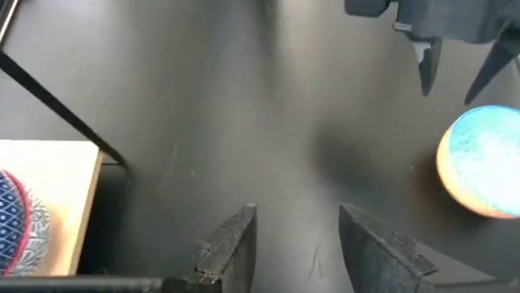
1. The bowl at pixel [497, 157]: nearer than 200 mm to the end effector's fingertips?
No.
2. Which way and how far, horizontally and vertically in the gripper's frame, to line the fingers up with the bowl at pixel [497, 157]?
244 mm right; 48 mm down.
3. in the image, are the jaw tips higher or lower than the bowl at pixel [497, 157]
Lower.
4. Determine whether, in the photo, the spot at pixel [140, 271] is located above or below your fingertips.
Below.
